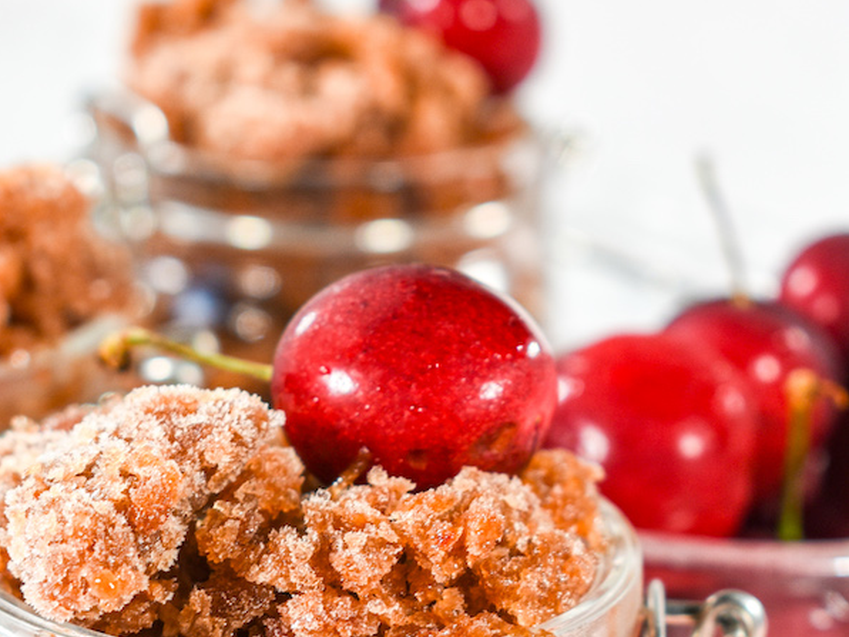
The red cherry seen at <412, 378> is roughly 30 millimetres across.
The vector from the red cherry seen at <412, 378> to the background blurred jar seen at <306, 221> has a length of 166 millimetres.
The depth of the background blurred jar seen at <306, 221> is 444 millimetres.
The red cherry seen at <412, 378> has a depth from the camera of 283 millimetres.
